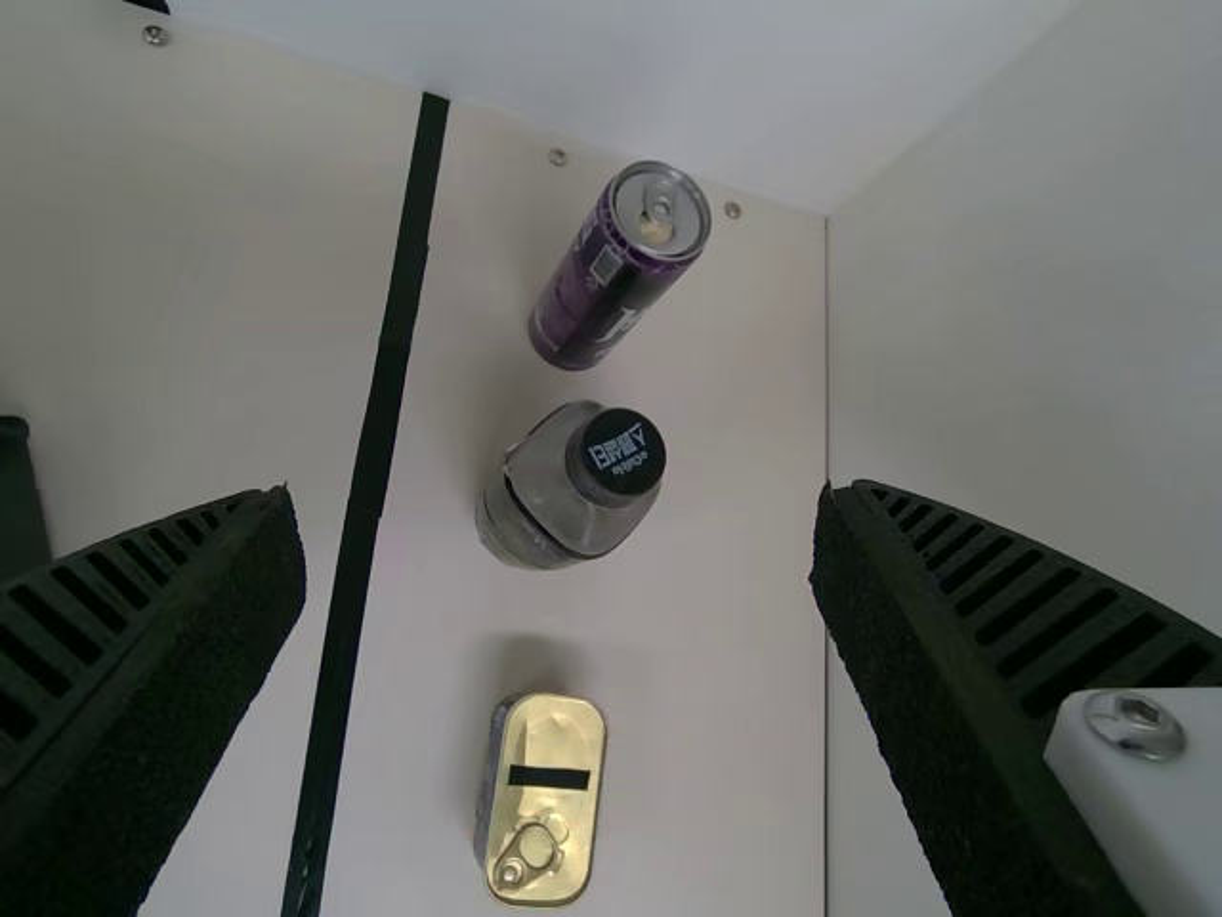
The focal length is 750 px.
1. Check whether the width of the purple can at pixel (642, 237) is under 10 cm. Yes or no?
Yes
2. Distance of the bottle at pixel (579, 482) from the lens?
Approx. 0.310 m
